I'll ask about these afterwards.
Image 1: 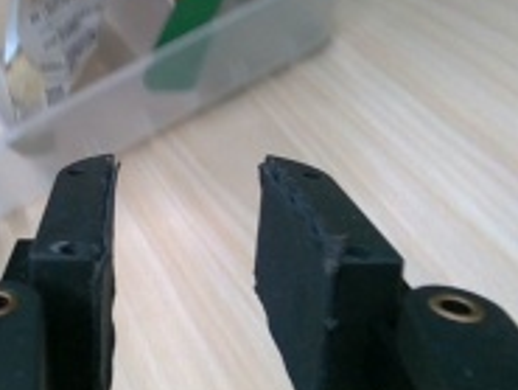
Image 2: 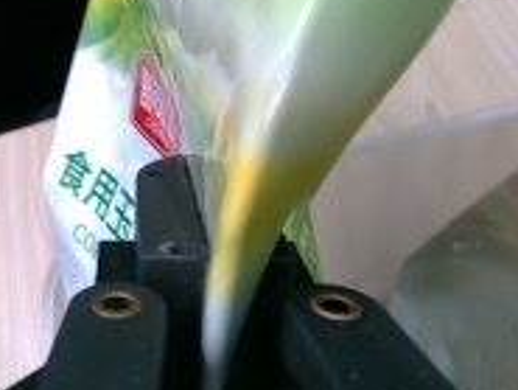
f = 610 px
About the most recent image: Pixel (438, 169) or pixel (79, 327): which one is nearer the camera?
That's pixel (79, 327).
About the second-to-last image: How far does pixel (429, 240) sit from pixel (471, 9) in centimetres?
approx 12.8 centimetres
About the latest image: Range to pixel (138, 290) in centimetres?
Approximately 7.3 centimetres.
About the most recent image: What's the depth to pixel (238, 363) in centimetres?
About 8.1 centimetres.
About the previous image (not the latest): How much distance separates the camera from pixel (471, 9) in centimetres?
30.4 centimetres from the camera.
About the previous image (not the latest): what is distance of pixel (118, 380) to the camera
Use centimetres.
About 21.6 centimetres from the camera.
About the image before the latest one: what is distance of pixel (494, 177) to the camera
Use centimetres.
Somewhere near 24.8 centimetres.
